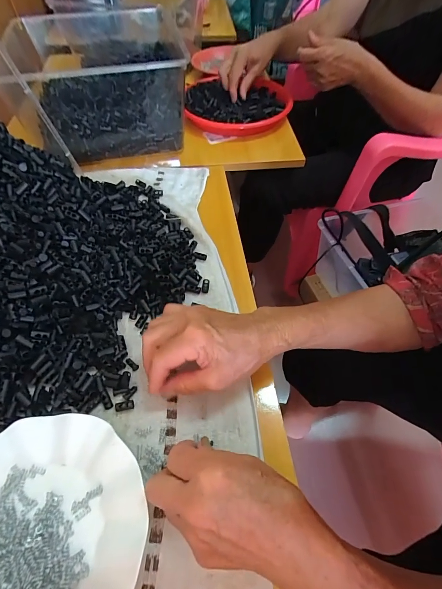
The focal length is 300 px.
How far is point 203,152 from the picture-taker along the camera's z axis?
642 millimetres

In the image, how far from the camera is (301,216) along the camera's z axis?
0.844 metres

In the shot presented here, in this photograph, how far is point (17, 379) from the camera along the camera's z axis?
0.300 m

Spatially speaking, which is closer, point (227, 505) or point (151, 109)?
point (227, 505)

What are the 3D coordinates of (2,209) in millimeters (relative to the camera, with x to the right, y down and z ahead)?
(-260, -99, 363)

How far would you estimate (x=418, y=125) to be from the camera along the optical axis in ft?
2.182

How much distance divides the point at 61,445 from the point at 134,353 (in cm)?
11.4

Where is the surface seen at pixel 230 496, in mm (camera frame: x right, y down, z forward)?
(7, 141, 195)

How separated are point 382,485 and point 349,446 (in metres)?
0.102

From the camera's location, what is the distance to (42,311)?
1.076 feet

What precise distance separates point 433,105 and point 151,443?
0.817 meters

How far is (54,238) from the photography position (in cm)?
38.0

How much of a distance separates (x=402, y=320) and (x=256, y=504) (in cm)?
25.2

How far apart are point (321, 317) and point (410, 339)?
122 mm

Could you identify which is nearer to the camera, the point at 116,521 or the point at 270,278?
the point at 116,521

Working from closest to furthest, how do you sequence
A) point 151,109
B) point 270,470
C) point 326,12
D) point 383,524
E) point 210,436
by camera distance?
point 270,470 → point 210,436 → point 151,109 → point 383,524 → point 326,12

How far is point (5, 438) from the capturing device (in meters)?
0.268

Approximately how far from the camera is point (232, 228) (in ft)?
2.267

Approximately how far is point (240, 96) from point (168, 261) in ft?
1.649

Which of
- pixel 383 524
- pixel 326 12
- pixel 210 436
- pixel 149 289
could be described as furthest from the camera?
pixel 326 12

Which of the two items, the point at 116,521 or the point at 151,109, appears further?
the point at 151,109

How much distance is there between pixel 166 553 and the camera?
23.2 cm

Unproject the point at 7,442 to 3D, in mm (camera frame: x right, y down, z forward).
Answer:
(-200, 140, 267)
